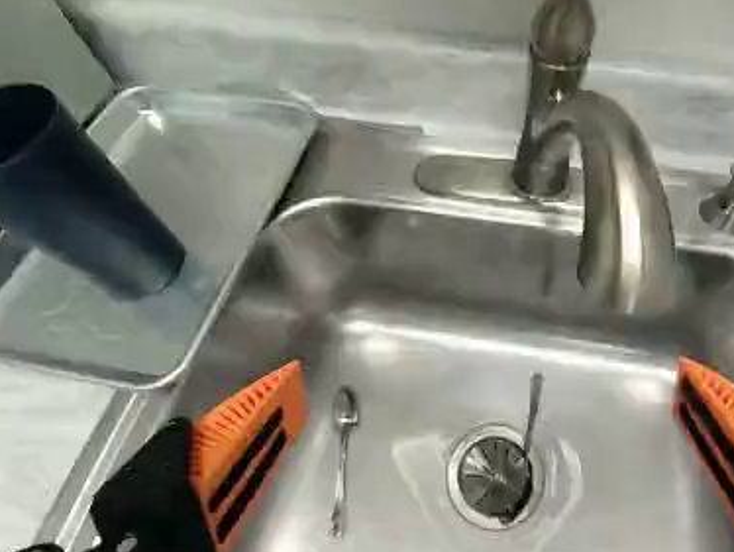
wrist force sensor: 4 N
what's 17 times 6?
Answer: It's 102.
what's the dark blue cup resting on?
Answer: The dark blue cup is resting on the metal tray.
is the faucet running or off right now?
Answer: The faucet looks off, with no water coming out of it.
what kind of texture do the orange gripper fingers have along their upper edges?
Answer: They have a row of ridges or slots along their upper edges.
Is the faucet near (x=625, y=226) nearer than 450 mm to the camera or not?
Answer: Yes.
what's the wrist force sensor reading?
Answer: The wrist force sensor reads 4 N.
